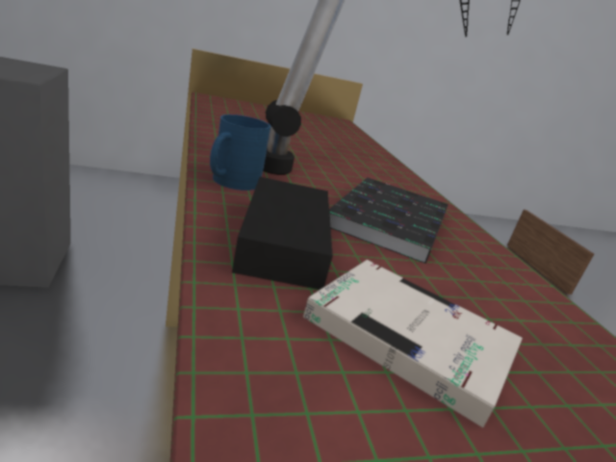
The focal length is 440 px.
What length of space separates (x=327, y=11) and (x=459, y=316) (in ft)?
1.71

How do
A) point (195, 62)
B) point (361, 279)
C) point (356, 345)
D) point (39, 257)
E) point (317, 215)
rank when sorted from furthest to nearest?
point (39, 257) → point (195, 62) → point (317, 215) → point (361, 279) → point (356, 345)

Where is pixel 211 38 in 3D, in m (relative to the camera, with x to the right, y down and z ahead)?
(-0.591, -1.173, 2.691)

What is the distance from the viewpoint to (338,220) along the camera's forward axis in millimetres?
635

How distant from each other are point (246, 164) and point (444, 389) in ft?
1.46

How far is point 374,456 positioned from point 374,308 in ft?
0.50

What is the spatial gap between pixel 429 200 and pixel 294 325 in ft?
1.50

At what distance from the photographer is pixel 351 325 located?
1.326ft

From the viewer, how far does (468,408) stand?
1.174ft

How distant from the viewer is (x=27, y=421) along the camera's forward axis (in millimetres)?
1222

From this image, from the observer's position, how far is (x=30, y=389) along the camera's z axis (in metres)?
1.31

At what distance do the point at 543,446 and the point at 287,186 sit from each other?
1.384ft

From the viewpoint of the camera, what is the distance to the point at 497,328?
449 mm

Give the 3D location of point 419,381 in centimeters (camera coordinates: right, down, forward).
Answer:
(9.5, 12.9, 37.8)

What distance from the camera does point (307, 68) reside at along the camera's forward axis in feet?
2.43

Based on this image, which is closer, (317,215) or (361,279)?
(361,279)

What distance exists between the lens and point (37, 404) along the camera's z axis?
1.27 metres

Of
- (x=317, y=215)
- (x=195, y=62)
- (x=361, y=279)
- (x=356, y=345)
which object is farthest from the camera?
(x=195, y=62)

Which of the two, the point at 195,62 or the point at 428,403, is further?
the point at 195,62

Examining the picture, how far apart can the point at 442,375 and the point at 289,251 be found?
192 millimetres

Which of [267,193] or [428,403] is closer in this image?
[428,403]

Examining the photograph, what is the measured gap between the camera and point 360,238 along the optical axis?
0.63 metres

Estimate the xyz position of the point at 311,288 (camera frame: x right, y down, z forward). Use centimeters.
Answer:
(0.4, 6.3, 48.5)
